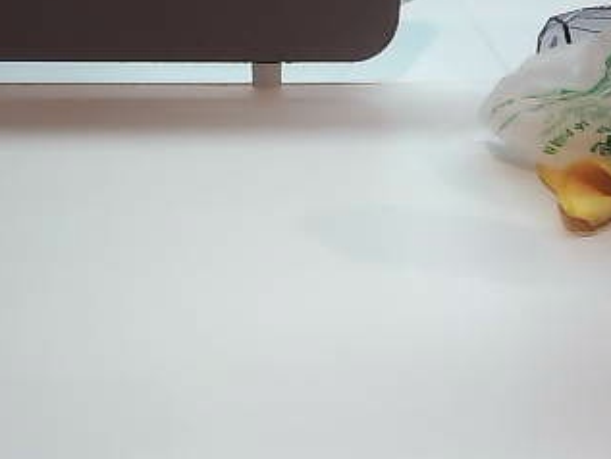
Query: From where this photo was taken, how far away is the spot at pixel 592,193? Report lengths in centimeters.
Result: 50.9 cm
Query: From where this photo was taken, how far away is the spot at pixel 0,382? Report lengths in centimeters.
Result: 36.5 cm
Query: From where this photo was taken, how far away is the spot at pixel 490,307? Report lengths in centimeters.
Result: 42.3 cm
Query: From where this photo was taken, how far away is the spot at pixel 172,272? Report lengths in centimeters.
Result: 44.7 cm
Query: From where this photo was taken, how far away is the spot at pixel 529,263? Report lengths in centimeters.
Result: 46.2 cm
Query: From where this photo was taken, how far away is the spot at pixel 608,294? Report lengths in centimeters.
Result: 43.5 cm
